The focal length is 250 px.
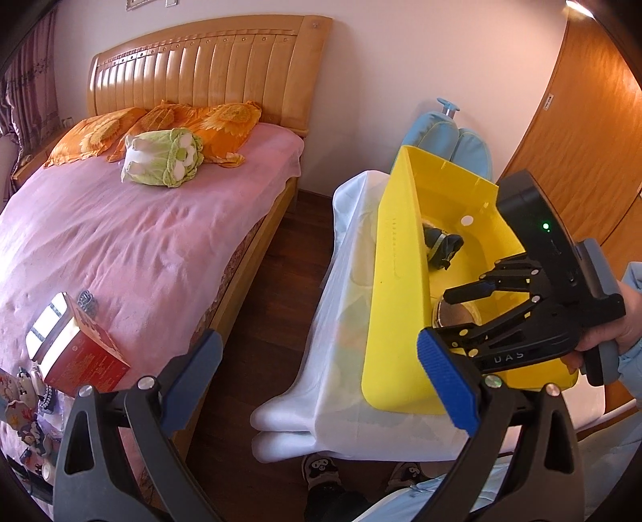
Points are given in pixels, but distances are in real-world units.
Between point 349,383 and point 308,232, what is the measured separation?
3.816 feet

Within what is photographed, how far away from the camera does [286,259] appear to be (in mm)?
1213

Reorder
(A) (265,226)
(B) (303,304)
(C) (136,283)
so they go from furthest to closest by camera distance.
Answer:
(B) (303,304) > (A) (265,226) > (C) (136,283)

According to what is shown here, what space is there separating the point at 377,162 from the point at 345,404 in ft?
4.086

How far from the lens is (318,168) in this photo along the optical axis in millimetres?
1323

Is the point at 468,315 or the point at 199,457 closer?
the point at 468,315

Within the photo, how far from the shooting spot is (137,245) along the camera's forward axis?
531 mm

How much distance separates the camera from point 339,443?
18.4 centimetres

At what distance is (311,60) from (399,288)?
41.93 inches

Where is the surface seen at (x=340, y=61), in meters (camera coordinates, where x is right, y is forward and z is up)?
(0.099, 0.826, 0.904)

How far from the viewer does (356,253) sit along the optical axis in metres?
0.331

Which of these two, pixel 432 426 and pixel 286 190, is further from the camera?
pixel 286 190

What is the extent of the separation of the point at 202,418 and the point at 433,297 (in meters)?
0.880

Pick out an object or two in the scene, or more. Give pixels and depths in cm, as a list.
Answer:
- bedspread (120, 248): 52.0 cm
- pillows (225, 124): 80.3 cm
- cabbage plush (161, 161): 61.3 cm

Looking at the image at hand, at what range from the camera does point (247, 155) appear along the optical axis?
2.705 feet

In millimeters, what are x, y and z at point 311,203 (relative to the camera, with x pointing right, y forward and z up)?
(-42, 1493, 365)

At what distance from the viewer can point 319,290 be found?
1.137 meters

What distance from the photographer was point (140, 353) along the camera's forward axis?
1.270 feet
